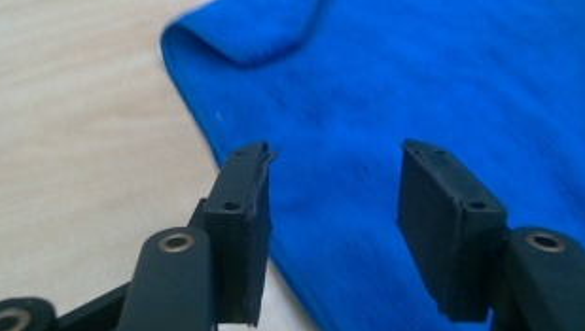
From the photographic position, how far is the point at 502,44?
0.797ft

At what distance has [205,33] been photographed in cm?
20.9

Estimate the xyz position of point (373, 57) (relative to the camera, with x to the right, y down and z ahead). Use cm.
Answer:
(4.5, -6.0, 22.6)

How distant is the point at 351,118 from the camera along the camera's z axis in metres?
0.201

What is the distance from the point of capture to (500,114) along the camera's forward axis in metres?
0.211

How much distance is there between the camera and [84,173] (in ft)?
0.569

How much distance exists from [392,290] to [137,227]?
102mm

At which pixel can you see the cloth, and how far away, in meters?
(478,46), 0.240 meters

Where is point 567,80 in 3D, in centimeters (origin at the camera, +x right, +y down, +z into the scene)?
(15.7, -4.9, 23.1)

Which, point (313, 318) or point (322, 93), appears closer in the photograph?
point (313, 318)

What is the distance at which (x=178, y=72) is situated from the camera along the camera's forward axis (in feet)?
0.676

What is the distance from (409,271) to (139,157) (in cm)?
12.3

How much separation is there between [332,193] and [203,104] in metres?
0.075

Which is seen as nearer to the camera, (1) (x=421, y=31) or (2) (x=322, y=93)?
(2) (x=322, y=93)

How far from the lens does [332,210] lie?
0.568 ft

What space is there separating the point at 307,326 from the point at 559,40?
23.4 centimetres

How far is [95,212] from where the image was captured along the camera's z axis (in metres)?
0.165

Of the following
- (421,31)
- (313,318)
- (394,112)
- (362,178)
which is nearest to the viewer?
(313,318)
